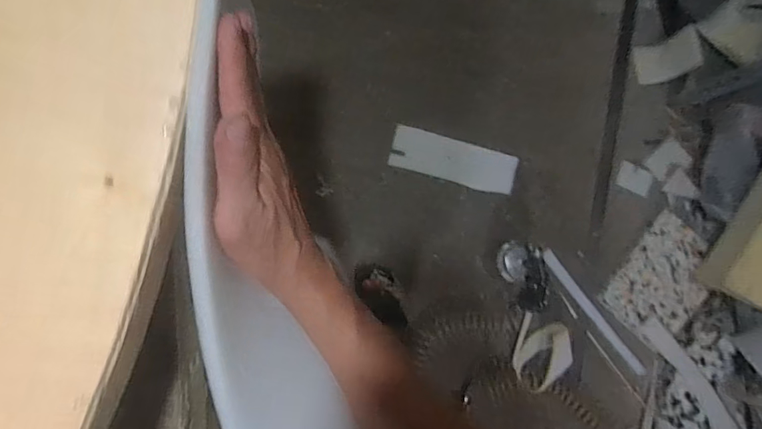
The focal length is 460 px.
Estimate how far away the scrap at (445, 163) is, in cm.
113.9
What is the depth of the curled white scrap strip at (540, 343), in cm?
113.2
